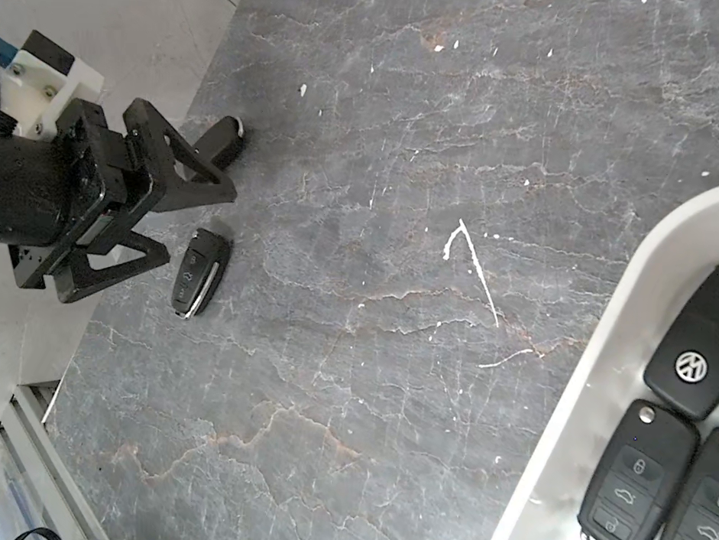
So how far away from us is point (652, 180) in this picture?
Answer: The camera is separated from point (652, 180) by 9.7 in.
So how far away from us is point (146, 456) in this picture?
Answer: The camera is separated from point (146, 456) by 17.8 in.
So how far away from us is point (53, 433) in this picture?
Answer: The camera is separated from point (53, 433) by 21.6 in.
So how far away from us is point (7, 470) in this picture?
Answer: The camera is separated from point (7, 470) by 22.8 in.
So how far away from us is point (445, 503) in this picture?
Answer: The camera is separated from point (445, 503) by 10.9 in.
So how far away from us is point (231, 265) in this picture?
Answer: The camera is separated from point (231, 265) by 17.6 in.
